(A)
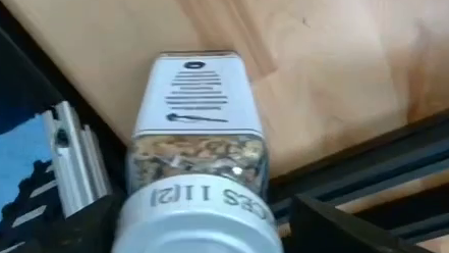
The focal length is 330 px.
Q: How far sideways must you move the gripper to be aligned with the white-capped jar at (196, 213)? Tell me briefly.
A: Looks like 0.6cm to the left.
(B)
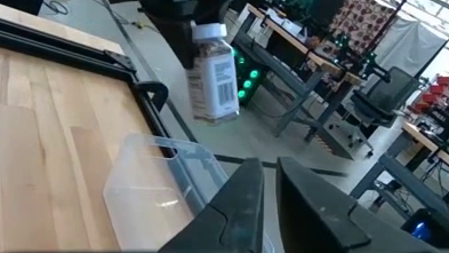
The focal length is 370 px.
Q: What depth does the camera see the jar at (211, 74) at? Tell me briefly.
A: Depth: 39.6cm.
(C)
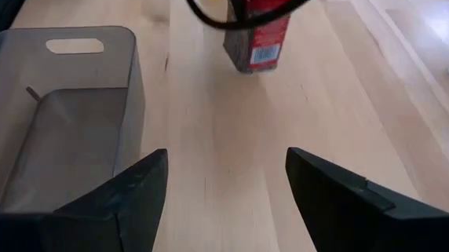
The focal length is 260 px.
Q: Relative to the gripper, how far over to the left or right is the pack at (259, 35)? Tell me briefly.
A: Maybe 4.1cm to the right.
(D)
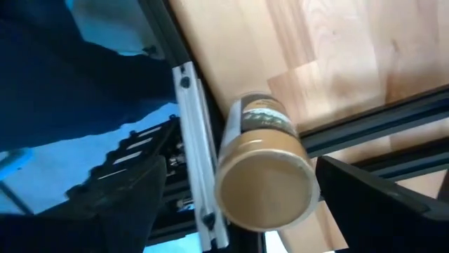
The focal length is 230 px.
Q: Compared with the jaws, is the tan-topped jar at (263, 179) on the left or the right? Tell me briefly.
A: Right, as far as I can tell.
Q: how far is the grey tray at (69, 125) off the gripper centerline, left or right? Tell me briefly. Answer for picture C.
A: My estimate is 15.7cm to the left.
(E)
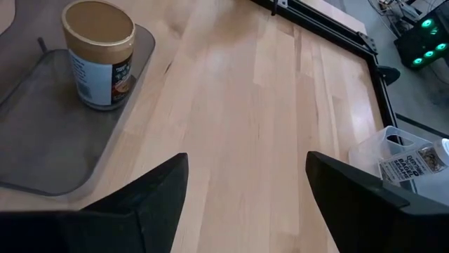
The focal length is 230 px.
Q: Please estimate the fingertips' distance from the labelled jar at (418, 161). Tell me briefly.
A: 41.4cm from the fingertips.
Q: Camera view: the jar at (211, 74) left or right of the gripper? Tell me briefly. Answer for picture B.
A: Left for the jar at (211, 74).
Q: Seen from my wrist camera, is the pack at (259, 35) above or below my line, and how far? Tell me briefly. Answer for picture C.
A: Should be 4.3cm up.
